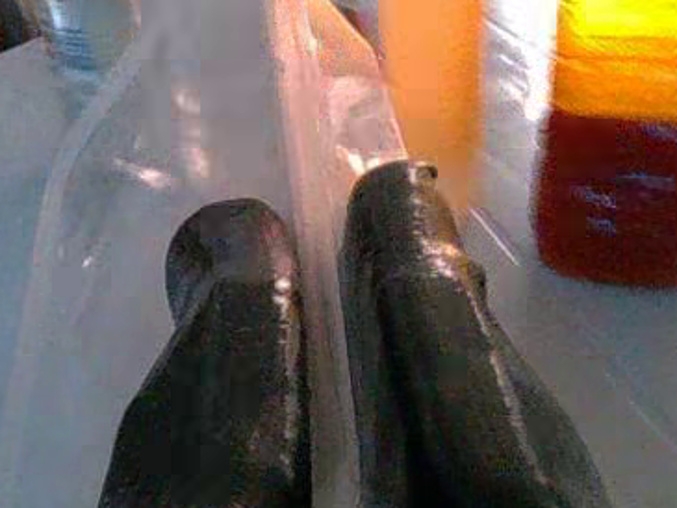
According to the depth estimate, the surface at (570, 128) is 228 millimetres from the camera.
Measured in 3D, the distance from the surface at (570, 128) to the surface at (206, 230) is 168 millimetres.
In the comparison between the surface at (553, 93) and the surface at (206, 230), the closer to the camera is the surface at (206, 230).
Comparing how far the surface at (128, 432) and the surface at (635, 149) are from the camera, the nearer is the surface at (128, 432).
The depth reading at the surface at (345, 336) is 84 millimetres.
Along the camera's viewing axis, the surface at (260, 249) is 81 millimetres out.
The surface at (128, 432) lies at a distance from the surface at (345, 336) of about 29 millimetres.
